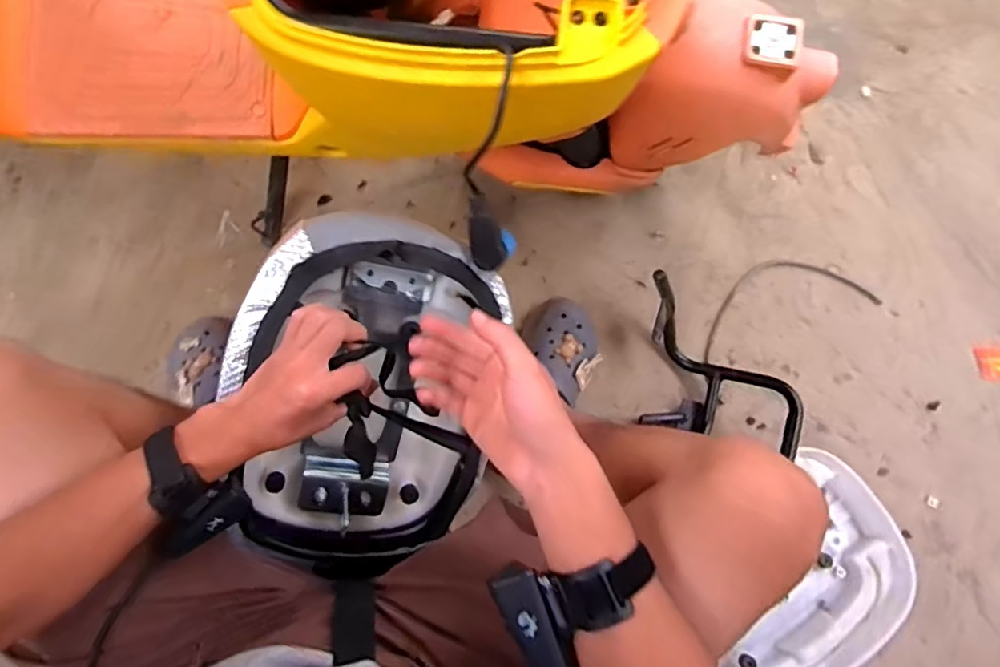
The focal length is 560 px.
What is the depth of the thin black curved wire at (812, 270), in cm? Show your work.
Edge pixels: (701, 358), (882, 300)
Actual size ≈ 30.9 cm
Size in the image = √((882 - 701)² + (358 - 300)²) = 190 px
Depth = focal length · actual size / size in the image = 560 · 30.9 / 190 = 91.1 cm
